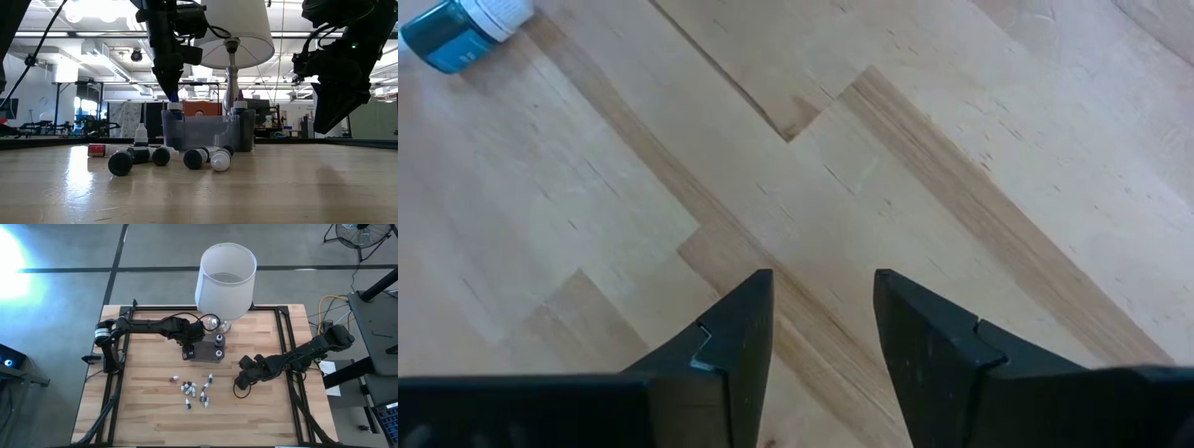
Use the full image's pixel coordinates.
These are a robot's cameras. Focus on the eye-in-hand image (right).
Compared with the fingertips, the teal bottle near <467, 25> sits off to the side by 12.6cm to the left.
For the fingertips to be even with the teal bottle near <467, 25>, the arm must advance 6.1cm.
